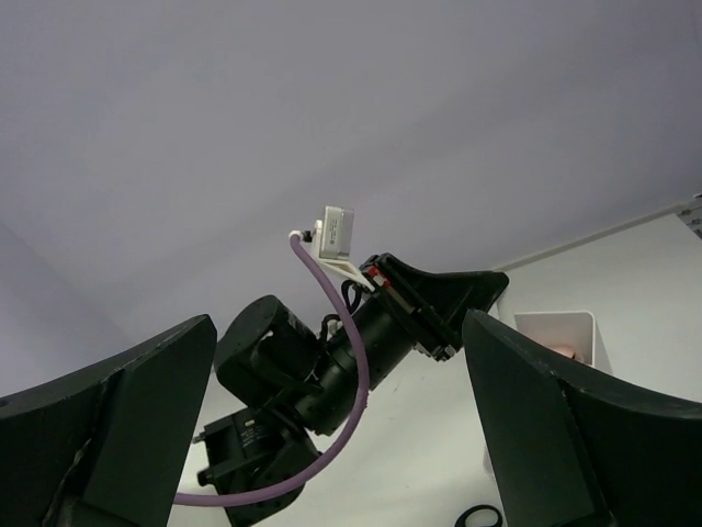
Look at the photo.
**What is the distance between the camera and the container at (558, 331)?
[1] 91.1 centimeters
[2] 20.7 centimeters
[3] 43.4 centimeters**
3

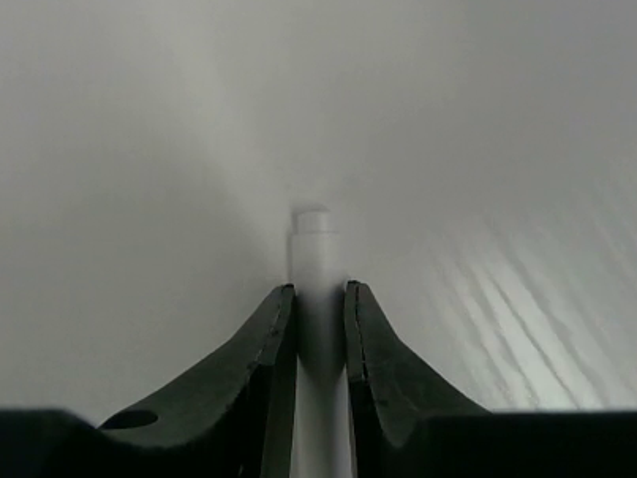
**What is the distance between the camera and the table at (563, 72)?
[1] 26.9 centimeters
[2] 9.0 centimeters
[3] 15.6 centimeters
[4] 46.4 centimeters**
3

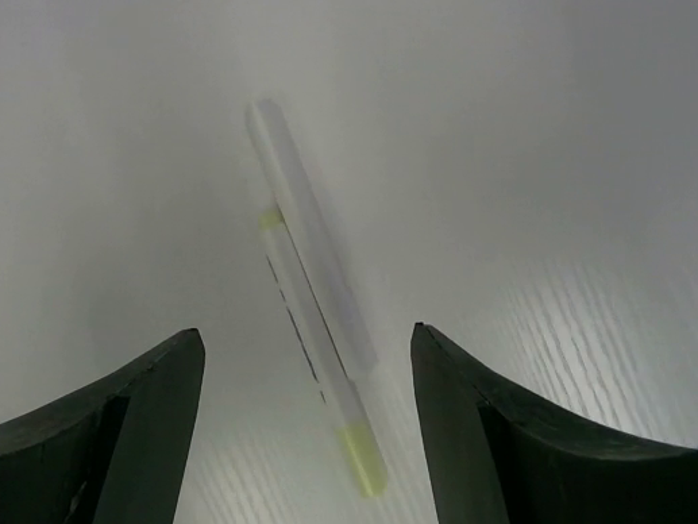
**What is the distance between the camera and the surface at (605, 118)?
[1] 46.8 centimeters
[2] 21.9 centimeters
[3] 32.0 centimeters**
2

